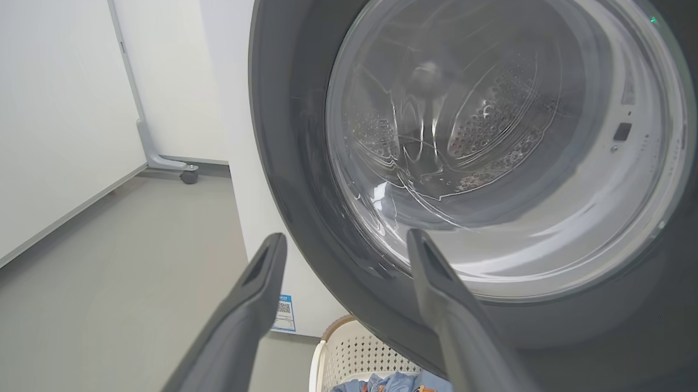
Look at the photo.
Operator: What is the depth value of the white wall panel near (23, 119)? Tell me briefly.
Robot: The depth of the white wall panel near (23, 119) is 71.5 cm.
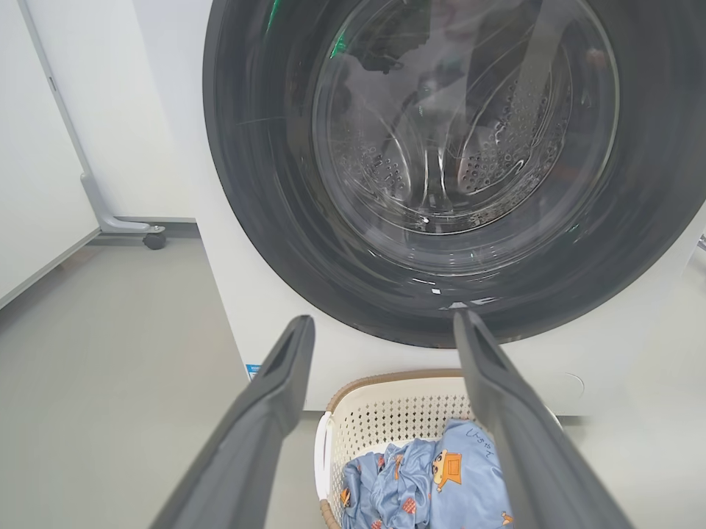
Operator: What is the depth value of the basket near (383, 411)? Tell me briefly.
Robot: The depth of the basket near (383, 411) is 53.9 cm.
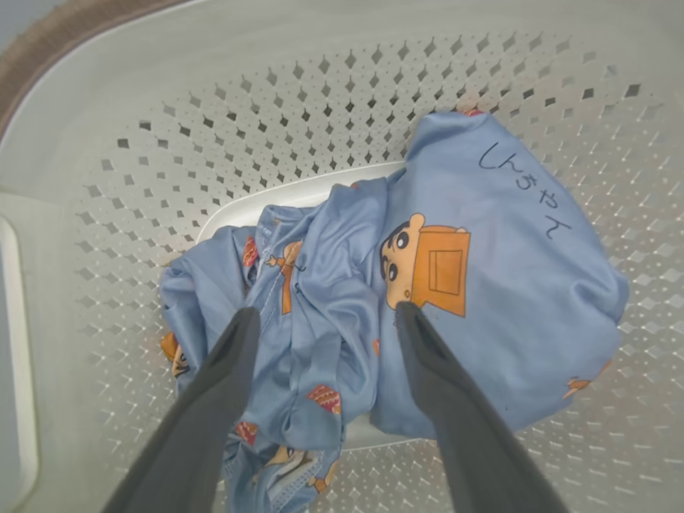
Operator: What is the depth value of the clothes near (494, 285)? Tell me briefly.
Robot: The depth of the clothes near (494, 285) is 16.5 cm.
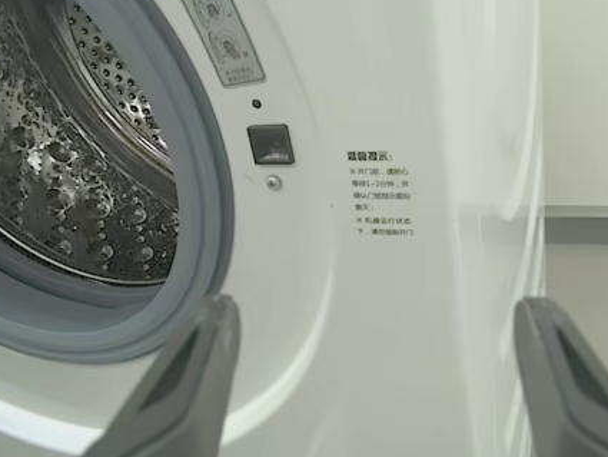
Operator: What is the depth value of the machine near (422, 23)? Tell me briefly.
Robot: The depth of the machine near (422, 23) is 29.8 cm.
